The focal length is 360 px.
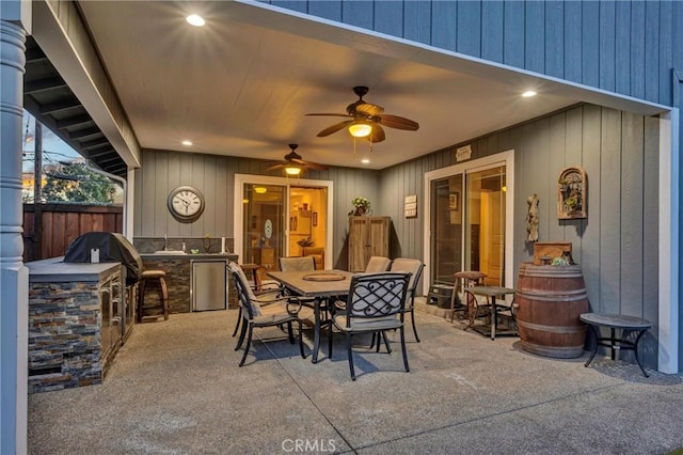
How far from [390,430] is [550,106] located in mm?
3582

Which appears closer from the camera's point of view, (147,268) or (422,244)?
(147,268)

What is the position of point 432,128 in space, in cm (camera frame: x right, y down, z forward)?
(117, -127, 467)

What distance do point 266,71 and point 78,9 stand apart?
1289 mm

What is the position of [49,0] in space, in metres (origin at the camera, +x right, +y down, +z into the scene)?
(-1.35, -1.05, 1.69)

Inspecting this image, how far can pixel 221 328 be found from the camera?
4.47 m

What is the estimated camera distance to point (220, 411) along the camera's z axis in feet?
7.68

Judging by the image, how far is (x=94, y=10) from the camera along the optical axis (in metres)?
2.21

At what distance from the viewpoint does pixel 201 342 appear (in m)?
3.88

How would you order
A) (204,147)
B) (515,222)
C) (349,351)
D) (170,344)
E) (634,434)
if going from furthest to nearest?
(204,147) > (515,222) > (170,344) > (349,351) > (634,434)

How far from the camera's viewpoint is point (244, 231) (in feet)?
21.3

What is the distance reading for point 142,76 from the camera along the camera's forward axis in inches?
125

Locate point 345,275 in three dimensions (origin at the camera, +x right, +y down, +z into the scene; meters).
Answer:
(0.04, 0.56, 4.28)

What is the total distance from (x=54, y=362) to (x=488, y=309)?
435 centimetres

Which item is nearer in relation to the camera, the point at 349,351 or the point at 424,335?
the point at 349,351

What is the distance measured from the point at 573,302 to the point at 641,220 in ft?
3.05

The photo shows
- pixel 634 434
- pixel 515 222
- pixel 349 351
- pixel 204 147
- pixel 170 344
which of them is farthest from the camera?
pixel 204 147

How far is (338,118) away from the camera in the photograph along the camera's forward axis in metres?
4.26

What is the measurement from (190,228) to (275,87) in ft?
11.8

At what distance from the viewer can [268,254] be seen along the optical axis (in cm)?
670

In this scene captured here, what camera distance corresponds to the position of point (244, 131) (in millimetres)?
4867

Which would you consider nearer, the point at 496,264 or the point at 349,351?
the point at 349,351

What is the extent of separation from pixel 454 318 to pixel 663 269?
95.5 inches
